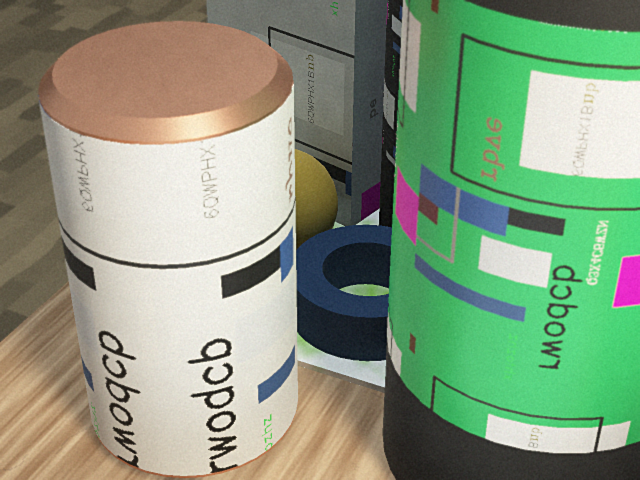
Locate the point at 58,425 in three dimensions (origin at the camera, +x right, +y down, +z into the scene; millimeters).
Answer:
(-83, 59, 340)

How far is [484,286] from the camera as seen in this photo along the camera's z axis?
25.2 cm

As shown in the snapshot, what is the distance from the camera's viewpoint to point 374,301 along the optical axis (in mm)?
358

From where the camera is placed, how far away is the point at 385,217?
0.410 meters

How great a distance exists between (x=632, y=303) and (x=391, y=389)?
8.5 centimetres

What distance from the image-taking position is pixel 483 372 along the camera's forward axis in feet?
0.871

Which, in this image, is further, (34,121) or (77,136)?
(34,121)

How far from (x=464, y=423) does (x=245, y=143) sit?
9.2cm

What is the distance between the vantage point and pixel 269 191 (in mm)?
276

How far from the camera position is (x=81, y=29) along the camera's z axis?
240.2 centimetres

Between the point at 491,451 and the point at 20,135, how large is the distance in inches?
72.46

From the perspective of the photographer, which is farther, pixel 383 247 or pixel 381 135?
pixel 381 135

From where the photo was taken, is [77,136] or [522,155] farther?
[77,136]

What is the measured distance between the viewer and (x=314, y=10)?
388 millimetres

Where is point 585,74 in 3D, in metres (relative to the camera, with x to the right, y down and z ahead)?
(0.053, -0.033, 0.214)

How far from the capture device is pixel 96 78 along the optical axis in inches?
10.65

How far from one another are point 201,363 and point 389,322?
54 millimetres
